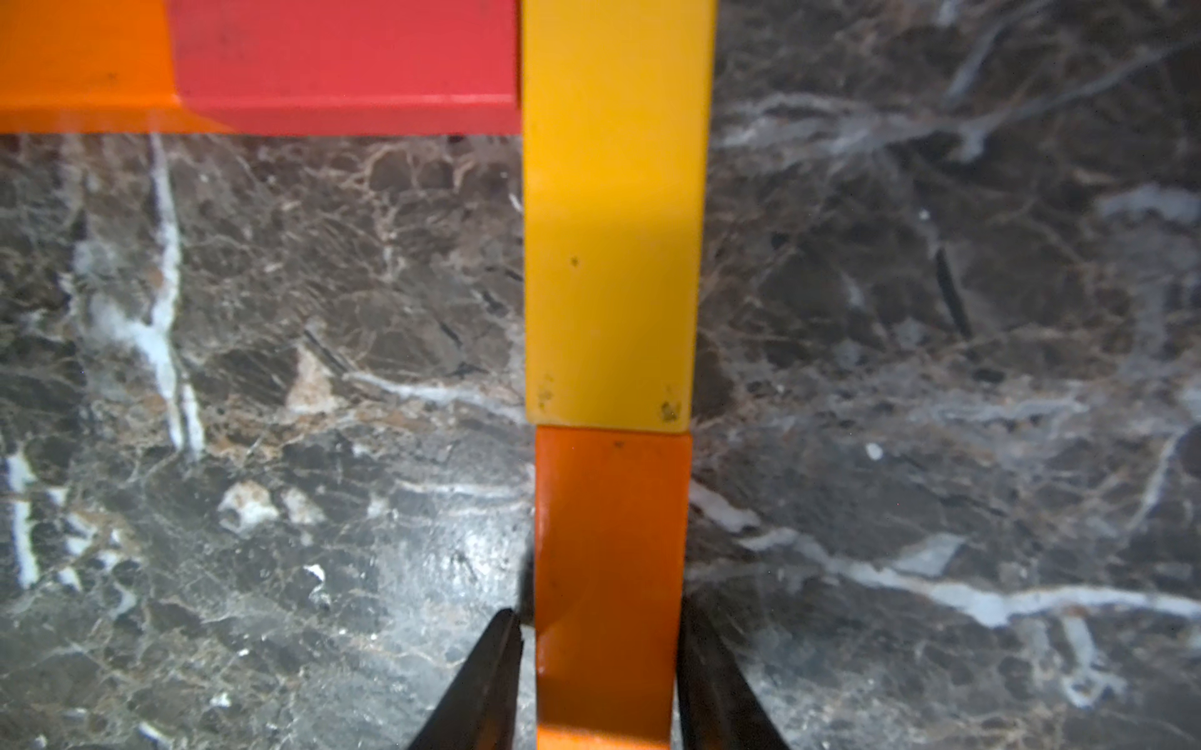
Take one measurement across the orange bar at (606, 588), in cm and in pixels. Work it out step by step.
Actual size ≈ 2.8 cm
Edges: (534, 588), (680, 590)
Size in pixels = √((680 - 534)² + (590 - 588)²) = 146 px
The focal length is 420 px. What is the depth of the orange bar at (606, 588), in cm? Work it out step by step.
Depth = focal length · actual size / size in pixels = 420 · 2.8 / 146 = 8.1 cm
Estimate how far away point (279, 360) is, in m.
0.096
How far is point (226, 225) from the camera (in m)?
0.092
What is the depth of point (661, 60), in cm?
6.3
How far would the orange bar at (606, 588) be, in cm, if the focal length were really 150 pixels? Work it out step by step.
Depth = focal length · actual size / size in pixels = 150 · 2.8 / 146 = 2.9 cm
